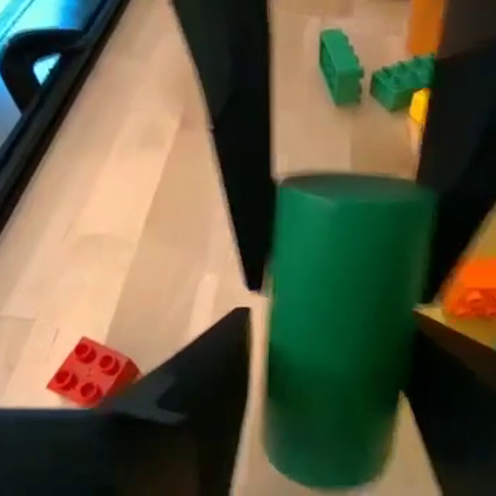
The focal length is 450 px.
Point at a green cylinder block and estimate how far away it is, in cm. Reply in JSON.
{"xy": [345, 324], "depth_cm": 8.1}
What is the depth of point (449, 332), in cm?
8.9
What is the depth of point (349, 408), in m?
0.087
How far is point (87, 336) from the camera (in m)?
0.265
